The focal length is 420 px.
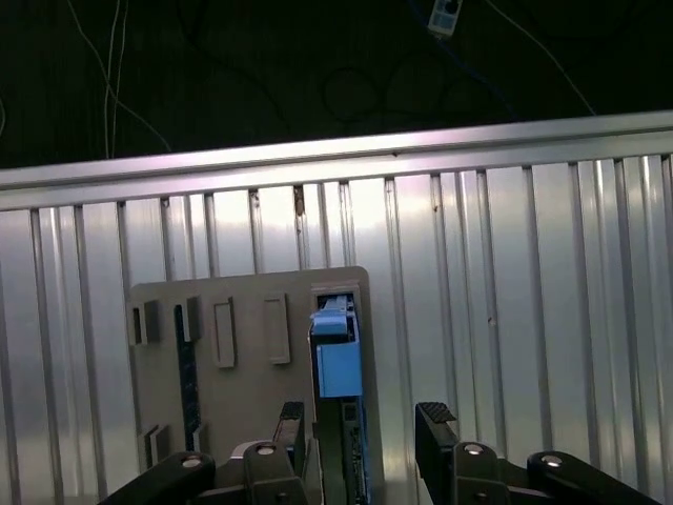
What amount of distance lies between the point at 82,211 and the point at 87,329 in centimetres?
10.7

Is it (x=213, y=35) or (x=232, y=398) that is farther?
(x=213, y=35)

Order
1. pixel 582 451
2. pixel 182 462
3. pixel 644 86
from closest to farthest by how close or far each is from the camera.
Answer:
1. pixel 182 462
2. pixel 582 451
3. pixel 644 86

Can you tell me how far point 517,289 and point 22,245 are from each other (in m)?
0.442

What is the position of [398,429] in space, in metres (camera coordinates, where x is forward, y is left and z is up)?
(0.363, -0.055, -0.149)

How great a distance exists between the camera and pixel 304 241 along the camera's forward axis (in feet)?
1.209

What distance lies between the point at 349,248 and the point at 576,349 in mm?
216

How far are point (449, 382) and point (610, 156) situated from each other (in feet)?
0.787

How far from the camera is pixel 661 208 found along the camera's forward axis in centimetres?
35.6

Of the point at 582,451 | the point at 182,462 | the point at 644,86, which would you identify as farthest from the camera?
the point at 644,86

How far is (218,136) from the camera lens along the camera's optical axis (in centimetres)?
121.2

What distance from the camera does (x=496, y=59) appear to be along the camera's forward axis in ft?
3.852

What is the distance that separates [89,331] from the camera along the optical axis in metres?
0.373

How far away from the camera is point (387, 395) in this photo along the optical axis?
0.362 metres

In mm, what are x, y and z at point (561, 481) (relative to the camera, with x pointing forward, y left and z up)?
(117, -64, -63)

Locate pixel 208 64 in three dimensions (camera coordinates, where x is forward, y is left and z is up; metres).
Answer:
(1.205, 0.367, 0.565)

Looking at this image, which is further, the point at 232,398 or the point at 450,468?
the point at 232,398

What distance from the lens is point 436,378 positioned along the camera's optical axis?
362mm

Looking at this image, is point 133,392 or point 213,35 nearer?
point 133,392

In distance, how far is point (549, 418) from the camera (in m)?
0.360

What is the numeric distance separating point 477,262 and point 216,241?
23.1cm

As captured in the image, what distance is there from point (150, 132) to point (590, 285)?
121.9 cm

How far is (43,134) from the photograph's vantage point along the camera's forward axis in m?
1.238
